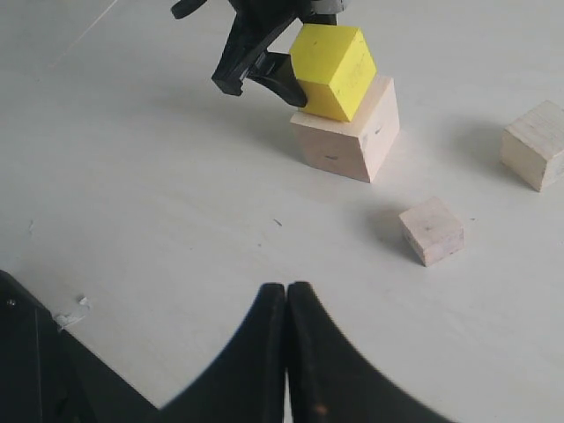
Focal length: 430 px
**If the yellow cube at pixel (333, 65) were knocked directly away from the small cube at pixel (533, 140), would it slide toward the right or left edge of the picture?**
left

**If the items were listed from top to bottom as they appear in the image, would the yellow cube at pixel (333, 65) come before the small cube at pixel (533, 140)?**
yes

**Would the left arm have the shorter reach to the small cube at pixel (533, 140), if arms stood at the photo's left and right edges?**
no

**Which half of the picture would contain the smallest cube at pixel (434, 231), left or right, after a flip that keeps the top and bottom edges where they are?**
left

